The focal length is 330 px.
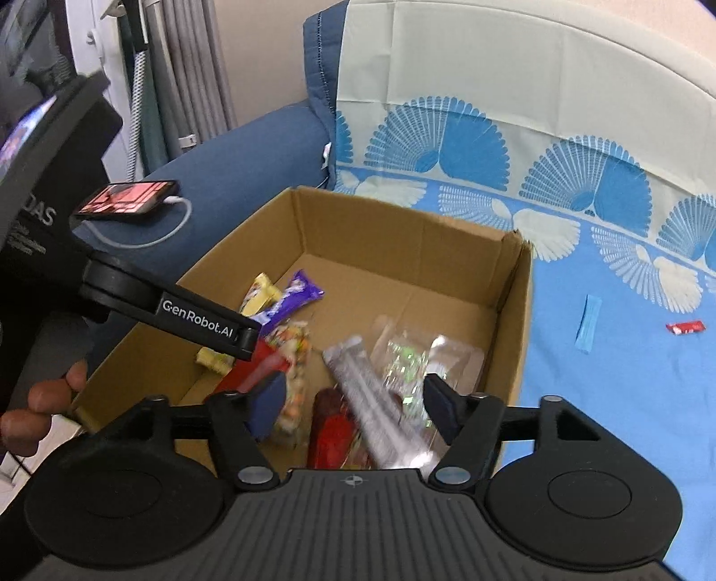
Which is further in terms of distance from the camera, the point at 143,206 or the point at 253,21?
the point at 253,21

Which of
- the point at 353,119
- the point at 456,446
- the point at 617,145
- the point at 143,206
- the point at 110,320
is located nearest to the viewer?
the point at 456,446

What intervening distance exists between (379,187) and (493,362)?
44.0 centimetres

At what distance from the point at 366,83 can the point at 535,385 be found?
1.840 ft

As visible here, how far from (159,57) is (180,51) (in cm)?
15.7

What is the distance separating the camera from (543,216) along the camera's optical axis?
1.712 feet

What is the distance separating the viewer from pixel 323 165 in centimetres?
59.1

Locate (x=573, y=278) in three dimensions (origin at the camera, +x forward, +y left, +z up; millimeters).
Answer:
(424, -323, 31)

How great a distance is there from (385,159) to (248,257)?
1.241 ft

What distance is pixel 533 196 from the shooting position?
52.6 centimetres

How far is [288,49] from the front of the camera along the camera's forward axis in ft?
2.33

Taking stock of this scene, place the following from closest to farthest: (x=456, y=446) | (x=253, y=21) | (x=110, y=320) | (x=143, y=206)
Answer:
(x=456, y=446)
(x=110, y=320)
(x=143, y=206)
(x=253, y=21)

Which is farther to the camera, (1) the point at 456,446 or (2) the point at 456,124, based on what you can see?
(2) the point at 456,124

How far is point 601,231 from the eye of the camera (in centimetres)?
48.1

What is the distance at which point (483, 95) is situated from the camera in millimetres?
467

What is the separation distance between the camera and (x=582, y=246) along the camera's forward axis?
0.47 metres

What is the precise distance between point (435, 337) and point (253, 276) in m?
0.21

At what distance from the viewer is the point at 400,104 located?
0.53 m

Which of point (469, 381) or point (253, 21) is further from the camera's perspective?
point (253, 21)

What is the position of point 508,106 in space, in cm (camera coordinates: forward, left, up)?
(45.9, -25.9, 33.0)

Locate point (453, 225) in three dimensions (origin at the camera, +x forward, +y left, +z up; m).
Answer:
(0.322, -0.098, 0.074)

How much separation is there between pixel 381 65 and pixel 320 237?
366 mm

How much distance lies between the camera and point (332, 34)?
490 millimetres
